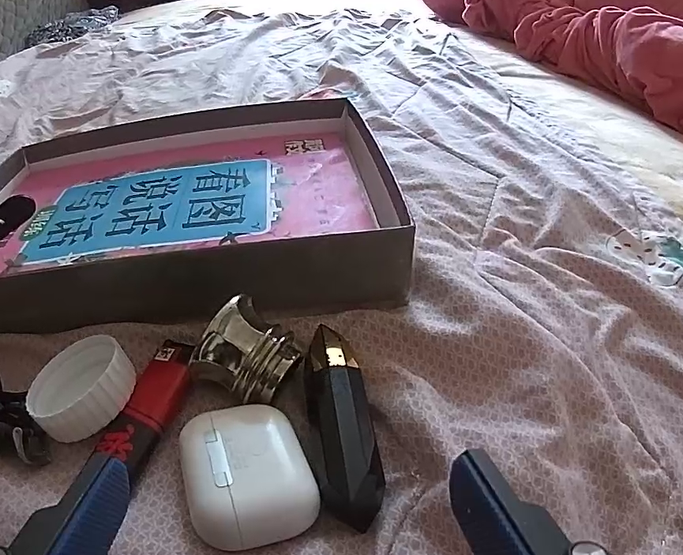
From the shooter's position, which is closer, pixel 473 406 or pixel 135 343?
pixel 473 406

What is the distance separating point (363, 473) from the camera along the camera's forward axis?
0.488 feet

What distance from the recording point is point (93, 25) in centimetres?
124.6

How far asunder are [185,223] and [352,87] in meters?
0.315

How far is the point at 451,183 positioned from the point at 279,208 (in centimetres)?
12.5

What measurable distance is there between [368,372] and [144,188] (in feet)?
0.739

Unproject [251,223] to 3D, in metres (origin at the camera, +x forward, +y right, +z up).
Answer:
(0.279, -0.052, 0.032)

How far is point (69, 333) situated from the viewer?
0.696 ft

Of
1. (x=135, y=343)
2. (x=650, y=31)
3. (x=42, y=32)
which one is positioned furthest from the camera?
(x=42, y=32)

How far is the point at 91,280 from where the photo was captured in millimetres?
200

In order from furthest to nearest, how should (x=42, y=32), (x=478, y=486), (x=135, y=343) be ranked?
(x=42, y=32) > (x=135, y=343) > (x=478, y=486)

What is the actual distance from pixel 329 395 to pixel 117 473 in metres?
0.091

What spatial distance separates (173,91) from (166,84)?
1.55 inches

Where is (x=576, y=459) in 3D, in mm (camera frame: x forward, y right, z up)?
(163, 93, -67)

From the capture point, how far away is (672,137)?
1.669ft

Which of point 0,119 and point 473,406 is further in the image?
point 0,119

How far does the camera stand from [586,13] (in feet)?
2.115

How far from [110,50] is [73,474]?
0.846m

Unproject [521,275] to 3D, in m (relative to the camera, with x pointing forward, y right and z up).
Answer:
(0.249, 0.097, 0.003)

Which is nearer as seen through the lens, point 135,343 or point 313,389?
point 313,389

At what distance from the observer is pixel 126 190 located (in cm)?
32.7

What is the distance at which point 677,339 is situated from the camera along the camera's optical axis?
0.667 feet

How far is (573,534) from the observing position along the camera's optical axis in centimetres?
13.6
